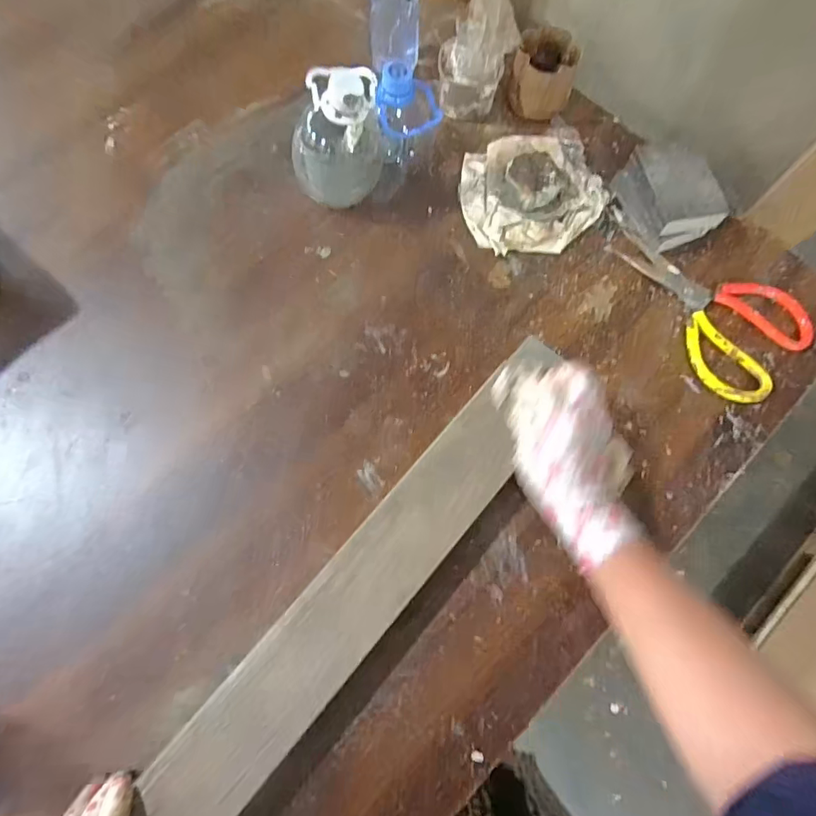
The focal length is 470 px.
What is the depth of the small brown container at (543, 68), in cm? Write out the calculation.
Endpoints: (543, 25), (543, 122)
True size ≈ 11.0 cm
Size in pixels = 122 − 25 = 97 px
Depth = focal length × true size / size in pixels = 470 × 11.0 / 97 = 53.3 cm
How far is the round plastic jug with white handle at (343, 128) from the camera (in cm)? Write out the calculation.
Endpoints: (337, 67), (337, 208)
True size ≈ 14.3 cm
Size in pixels = 208 − 67 = 141 px
Depth = focal length × true size / size in pixels = 470 × 14.3 / 141 = 47.7 cm
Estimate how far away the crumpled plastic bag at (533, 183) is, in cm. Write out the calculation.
Endpoints: (458, 193), (608, 193)
True size ≈ 16.4 cm
Size in pixels = 608 − 458 = 150 px
Depth = focal length × true size / size in pixels = 470 × 16.4 / 150 = 51.4 cm
